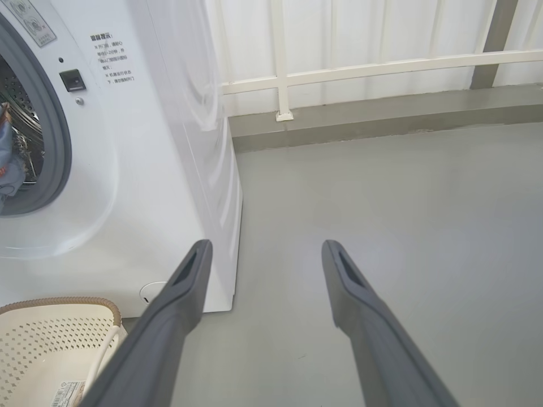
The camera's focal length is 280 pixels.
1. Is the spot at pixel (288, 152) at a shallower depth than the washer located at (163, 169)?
nope
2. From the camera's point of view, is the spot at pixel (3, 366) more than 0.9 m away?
nope
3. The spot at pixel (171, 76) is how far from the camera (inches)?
12.4 in
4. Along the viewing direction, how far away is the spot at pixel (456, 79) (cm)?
113.7 cm
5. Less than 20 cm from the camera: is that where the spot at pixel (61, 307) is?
nope
